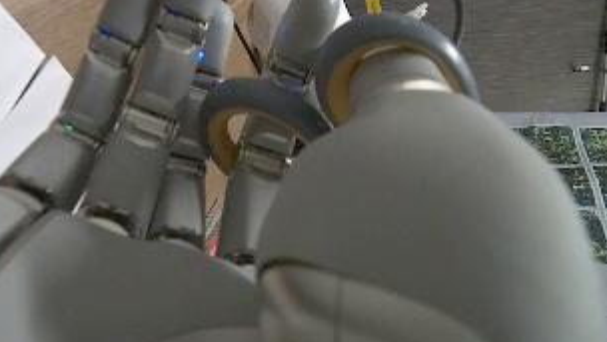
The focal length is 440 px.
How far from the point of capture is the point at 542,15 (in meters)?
1.876

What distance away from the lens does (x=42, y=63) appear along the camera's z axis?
0.856 ft

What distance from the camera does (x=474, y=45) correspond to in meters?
1.995

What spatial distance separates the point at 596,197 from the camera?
90.5cm

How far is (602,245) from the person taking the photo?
2.697ft

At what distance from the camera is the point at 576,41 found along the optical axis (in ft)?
6.233
